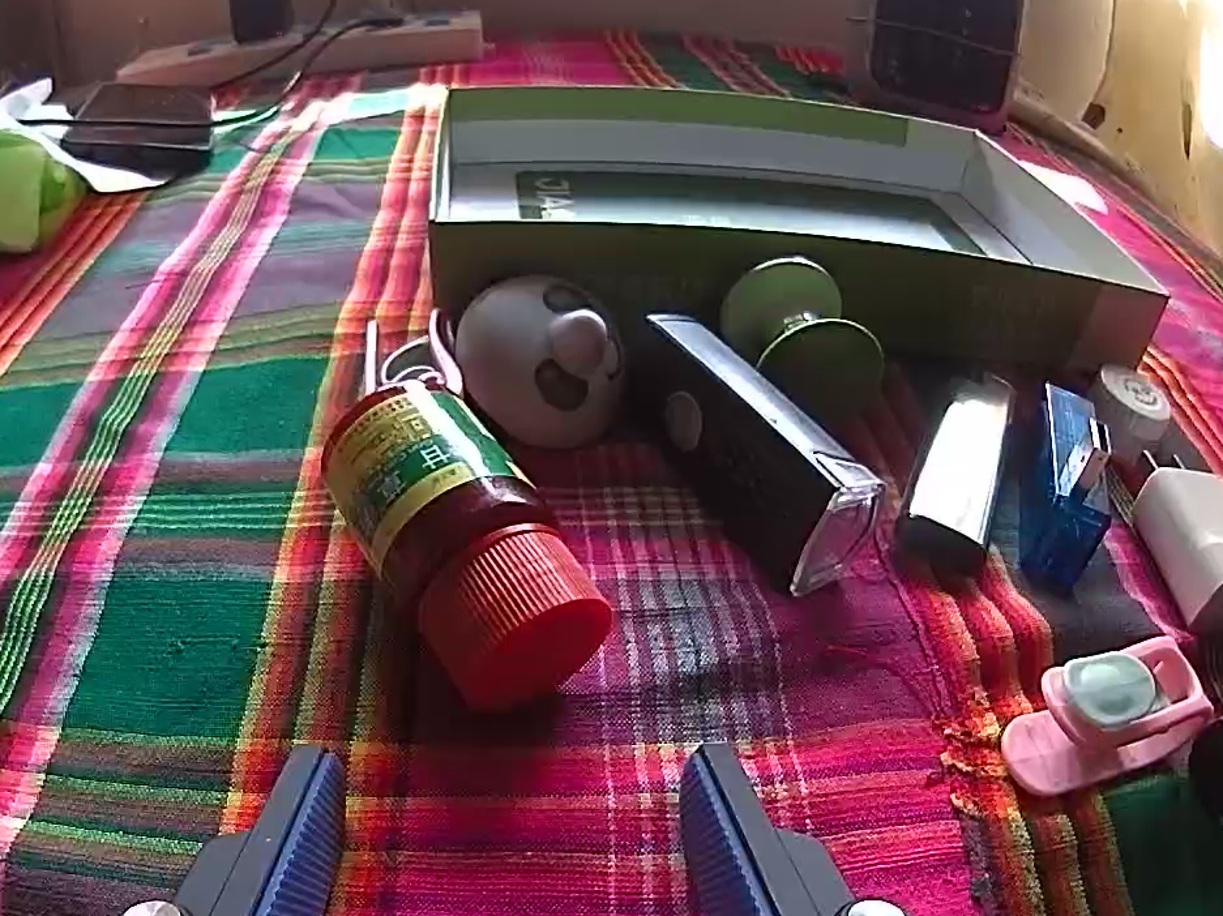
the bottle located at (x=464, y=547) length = 61 mm.
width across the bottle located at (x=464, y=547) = 29 mm.
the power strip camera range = 444 mm.
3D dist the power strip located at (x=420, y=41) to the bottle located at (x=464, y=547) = 467 mm.
